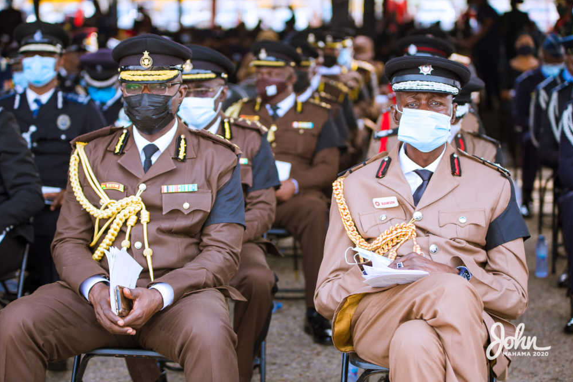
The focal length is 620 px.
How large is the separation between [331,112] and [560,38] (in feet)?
8.05

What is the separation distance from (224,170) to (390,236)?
820 mm

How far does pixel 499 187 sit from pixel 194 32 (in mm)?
15014

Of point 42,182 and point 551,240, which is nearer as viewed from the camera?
point 42,182

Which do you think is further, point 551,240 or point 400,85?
point 551,240

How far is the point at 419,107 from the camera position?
9.14 feet

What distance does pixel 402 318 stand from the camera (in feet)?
7.47

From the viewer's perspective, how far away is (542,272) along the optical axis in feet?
17.1

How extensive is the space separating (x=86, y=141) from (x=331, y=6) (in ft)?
26.9

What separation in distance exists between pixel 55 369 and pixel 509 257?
2608 millimetres

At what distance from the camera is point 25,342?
7.92 ft

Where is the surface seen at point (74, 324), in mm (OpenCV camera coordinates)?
(-870, 550, 2558)

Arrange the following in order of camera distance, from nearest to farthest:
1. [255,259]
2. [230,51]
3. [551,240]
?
[255,259] < [551,240] < [230,51]

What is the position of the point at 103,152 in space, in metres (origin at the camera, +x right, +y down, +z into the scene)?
(-0.86, -0.18, 2.92)

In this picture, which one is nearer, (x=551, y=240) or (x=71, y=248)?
(x=71, y=248)

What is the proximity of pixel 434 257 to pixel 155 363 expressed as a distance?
5.11ft

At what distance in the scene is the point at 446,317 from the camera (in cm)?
215

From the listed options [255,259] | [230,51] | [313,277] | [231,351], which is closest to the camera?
[231,351]

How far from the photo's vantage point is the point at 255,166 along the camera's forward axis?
12.2ft

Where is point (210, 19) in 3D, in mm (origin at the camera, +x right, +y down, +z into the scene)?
(-2436, -5510, 19965)

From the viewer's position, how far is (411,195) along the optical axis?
2.70 m

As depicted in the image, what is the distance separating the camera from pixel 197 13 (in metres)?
20.4

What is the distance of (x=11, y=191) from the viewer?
355 cm
